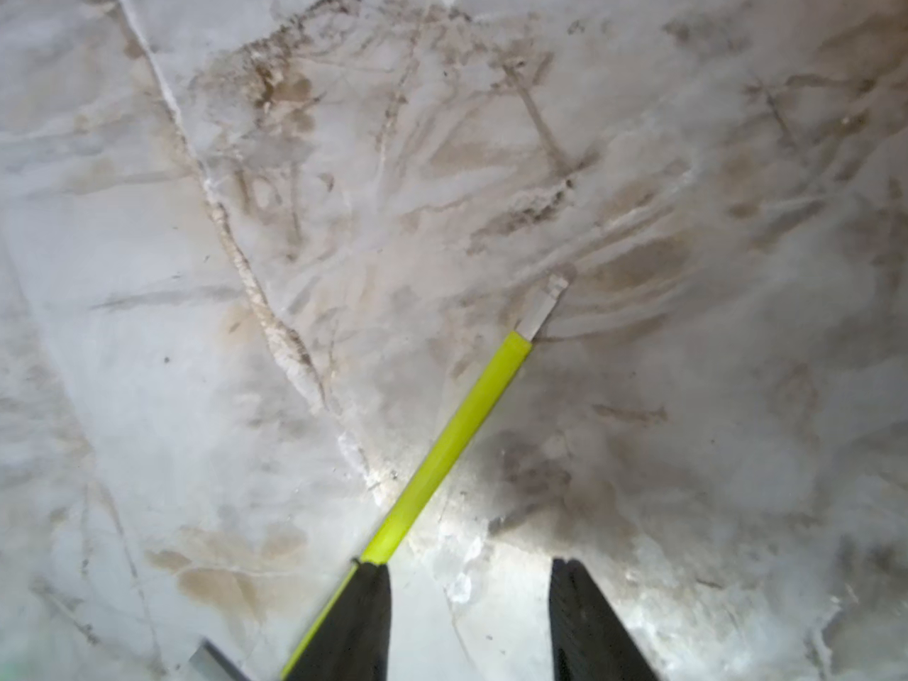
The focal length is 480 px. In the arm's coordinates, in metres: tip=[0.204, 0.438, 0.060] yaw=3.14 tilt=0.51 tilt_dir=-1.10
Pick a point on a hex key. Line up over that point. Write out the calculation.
Hex key: at (450, 438)
Where the gripper would land: (510, 507)
Error right in the image ≈ -0.017 m
Error up in the image ≈ 0.018 m
Image right, in the arm's axes = (cos(yaw), sin(yaw)) = (cos(3.14), sin(3.14)) = (-1.000, 0.002)
Image up, in the arm's axes = (-sin(yaw), cos(yaw)) = (-0.002, -1.000)
Move = error right × image right + error up × image up = -0.017 × (-1.000, 0.002) + 0.018 × (-0.002, -1.000) = (0.017, -0.018) m
Target = tip + move = (0.204, 0.438) + (0.017, -0.018) = (0.221, 0.420) m
Length of the move = √(0.017² + (-0.018)²) = 0.025 m
Lined up before moving (within 0.02 m)? 0.025 ≥ 0.02, so no
